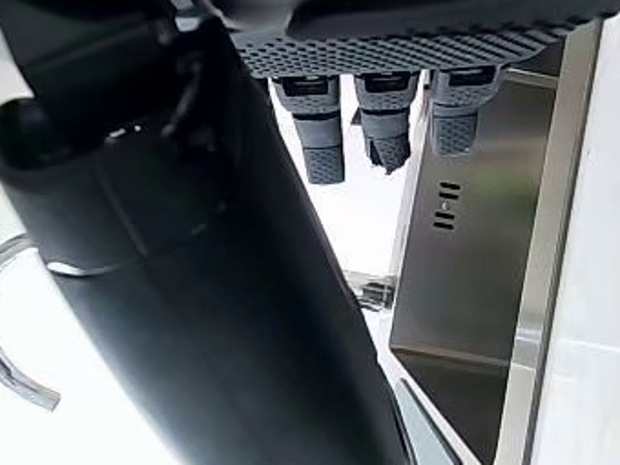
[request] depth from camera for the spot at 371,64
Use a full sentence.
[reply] The depth of the spot at 371,64 is 93 millimeters.
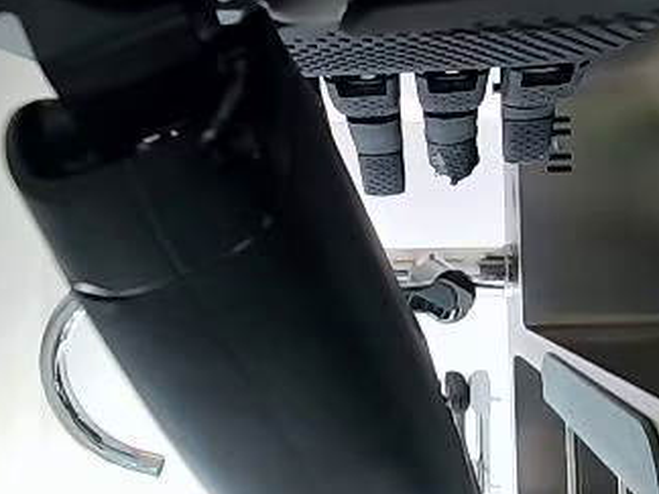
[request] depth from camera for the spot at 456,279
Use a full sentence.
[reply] The depth of the spot at 456,279 is 478 millimeters.
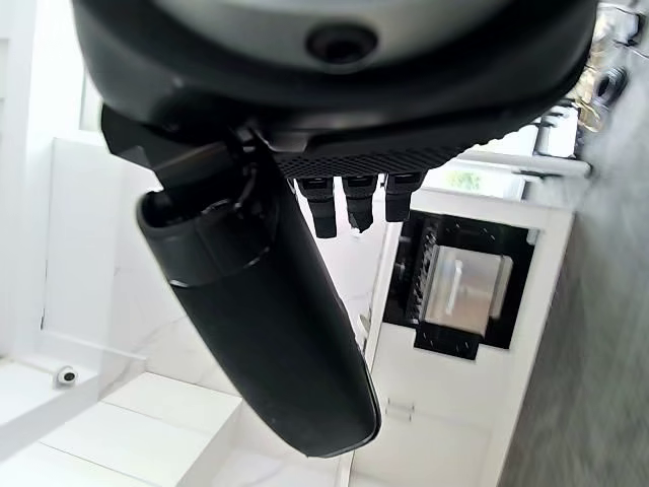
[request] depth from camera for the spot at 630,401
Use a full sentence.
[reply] The depth of the spot at 630,401 is 934 millimeters.
